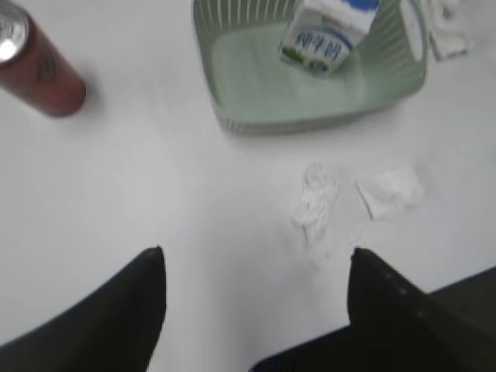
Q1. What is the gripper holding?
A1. The gripper isn't holding anything.

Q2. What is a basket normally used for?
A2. It is used for holding or carrying things.

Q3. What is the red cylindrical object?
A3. A drink can.

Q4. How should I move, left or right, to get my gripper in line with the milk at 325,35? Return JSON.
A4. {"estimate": "right"}

